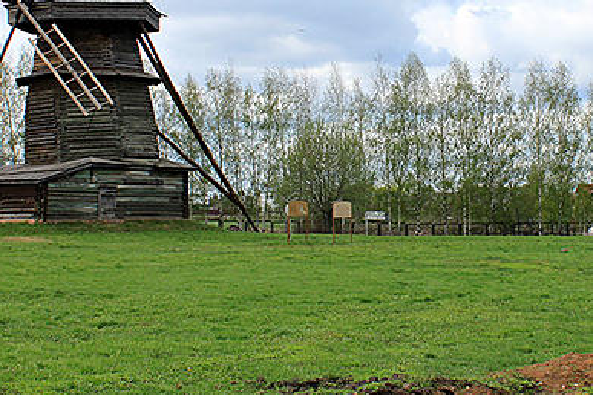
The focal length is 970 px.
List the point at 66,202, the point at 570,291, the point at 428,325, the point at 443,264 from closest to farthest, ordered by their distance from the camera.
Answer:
the point at 428,325 → the point at 570,291 → the point at 443,264 → the point at 66,202

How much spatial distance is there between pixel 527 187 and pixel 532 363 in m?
58.8

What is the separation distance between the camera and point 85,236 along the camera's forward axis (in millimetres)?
41392

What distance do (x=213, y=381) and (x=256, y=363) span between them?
1.31 meters

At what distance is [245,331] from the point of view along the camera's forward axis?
1742 cm

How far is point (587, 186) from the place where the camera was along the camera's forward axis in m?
71.9

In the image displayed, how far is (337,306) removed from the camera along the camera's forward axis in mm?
20534

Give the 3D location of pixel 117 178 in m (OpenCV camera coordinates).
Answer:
(-8.20, -0.95, 46.29)

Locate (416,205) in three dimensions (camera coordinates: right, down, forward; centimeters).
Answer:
(911, 66, 7366)

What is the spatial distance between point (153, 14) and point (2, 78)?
27.3 meters

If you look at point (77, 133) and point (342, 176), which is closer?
point (77, 133)

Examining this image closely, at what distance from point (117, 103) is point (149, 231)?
22.1 feet

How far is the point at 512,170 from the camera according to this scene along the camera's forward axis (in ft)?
235

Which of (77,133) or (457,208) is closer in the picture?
(77,133)

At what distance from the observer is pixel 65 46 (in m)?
46.6

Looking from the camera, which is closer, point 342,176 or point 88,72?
point 88,72

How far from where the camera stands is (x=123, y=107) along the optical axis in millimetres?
47355

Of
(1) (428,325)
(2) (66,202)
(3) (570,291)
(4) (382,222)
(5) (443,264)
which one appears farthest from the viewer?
(4) (382,222)

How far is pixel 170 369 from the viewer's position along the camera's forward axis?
14.1m

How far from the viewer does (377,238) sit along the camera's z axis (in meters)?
47.7

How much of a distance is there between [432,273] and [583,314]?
8097 millimetres

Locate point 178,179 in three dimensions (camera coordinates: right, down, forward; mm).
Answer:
(-5667, -909, 48389)

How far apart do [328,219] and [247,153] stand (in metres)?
12.6
